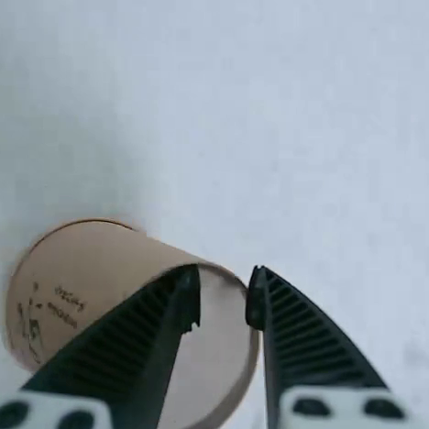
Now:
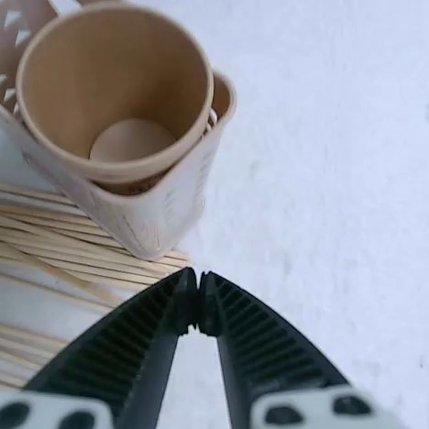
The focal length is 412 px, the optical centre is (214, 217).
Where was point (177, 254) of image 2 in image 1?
out of view
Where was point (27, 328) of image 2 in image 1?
out of view
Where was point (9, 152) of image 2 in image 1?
out of view
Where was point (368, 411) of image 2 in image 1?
on the gripper
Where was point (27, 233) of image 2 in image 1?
out of view
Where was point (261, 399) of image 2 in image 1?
on the gripper
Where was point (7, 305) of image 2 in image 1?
out of view
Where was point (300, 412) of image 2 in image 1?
on the gripper
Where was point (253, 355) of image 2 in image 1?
on the gripper
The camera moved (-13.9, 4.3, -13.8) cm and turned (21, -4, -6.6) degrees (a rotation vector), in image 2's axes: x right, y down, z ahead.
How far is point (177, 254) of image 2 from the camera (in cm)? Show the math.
Match in image 1: out of view, so can't triangulate
Depth ≈ 31.7 cm
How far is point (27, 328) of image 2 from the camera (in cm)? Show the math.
Match in image 1: out of view, so can't triangulate
Depth ≈ 30.5 cm
